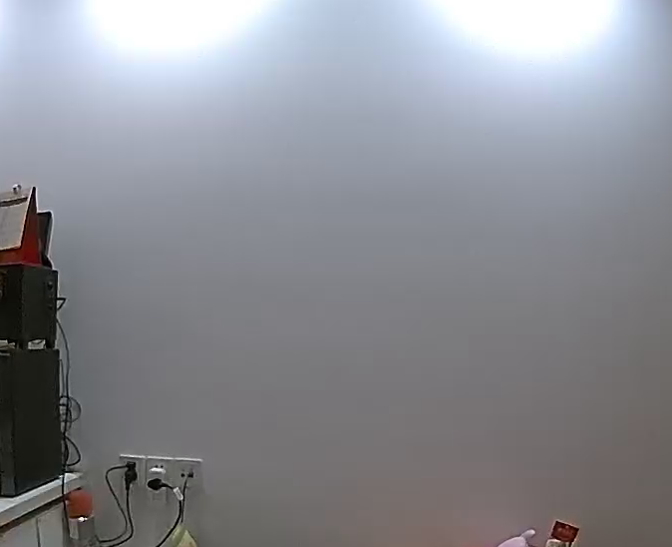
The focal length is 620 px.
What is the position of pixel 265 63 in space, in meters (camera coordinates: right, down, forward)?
(-0.200, -0.623, 1.733)

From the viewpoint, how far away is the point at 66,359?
1.642 meters

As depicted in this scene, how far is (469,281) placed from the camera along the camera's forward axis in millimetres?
1621

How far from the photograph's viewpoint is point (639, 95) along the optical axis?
1682 mm

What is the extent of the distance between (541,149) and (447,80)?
33.0 cm

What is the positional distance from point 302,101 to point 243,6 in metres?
0.391

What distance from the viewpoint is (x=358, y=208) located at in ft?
5.445

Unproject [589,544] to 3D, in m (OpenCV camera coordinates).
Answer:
(0.728, 0.735, 1.509)

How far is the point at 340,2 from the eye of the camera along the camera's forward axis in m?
1.752

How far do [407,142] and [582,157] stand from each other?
0.507 meters

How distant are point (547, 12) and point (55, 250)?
1.644 m

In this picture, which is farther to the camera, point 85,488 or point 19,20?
point 19,20

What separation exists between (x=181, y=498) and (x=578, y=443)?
3.599 ft

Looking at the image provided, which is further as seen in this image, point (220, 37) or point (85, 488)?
point (220, 37)

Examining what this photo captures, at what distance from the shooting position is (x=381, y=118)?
1693 mm

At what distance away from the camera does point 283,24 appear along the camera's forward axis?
5.739 feet

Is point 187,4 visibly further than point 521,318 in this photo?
Yes

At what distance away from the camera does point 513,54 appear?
1709 mm

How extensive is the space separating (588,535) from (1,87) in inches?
90.44

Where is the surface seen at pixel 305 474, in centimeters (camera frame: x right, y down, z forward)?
(-8.1, 53.0, 156.8)

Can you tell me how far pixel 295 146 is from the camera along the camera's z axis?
169.2 cm
